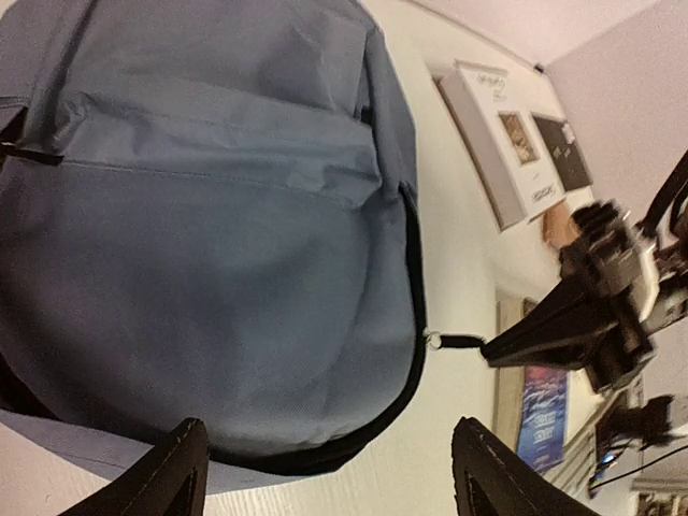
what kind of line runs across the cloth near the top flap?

a stitched seam

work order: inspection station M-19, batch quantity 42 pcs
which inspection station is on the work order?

the work order lists inspection station M-19.

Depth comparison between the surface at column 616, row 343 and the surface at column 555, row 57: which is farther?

The surface at column 555, row 57.

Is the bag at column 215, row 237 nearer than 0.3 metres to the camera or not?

Yes.

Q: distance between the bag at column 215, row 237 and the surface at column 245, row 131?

About 0.066 metres.

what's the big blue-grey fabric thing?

looks like a bag

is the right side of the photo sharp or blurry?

pretty blurry

